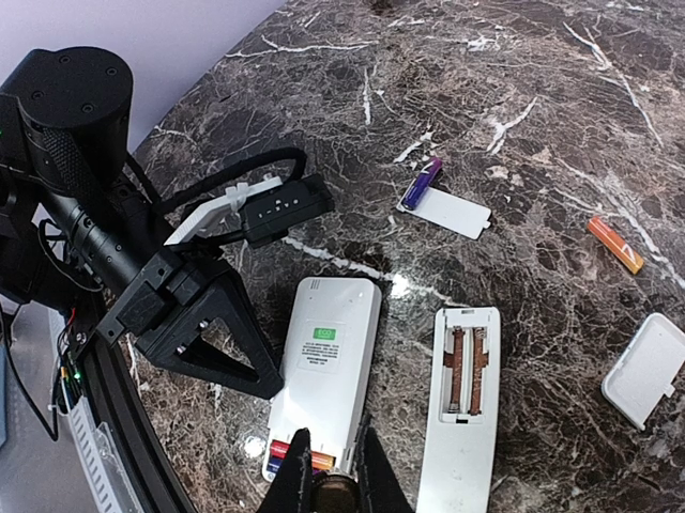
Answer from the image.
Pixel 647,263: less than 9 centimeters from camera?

No

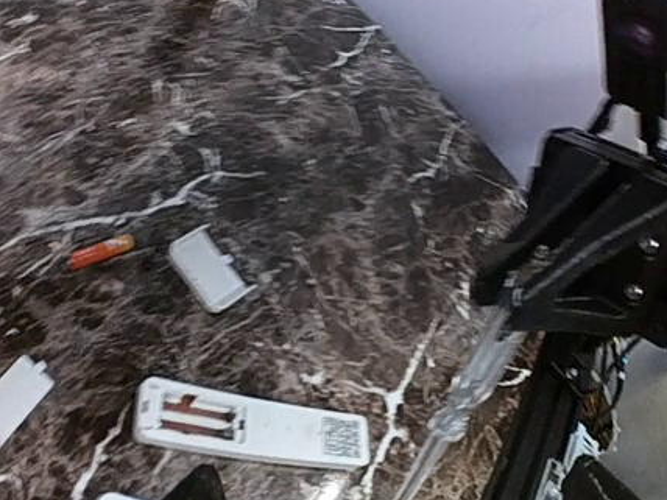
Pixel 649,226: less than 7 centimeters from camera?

No

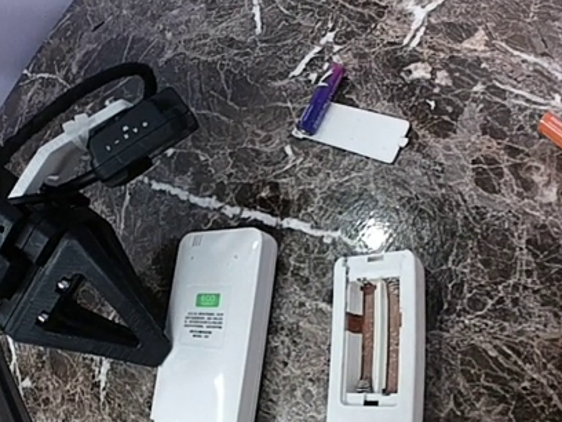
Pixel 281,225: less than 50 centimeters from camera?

Yes

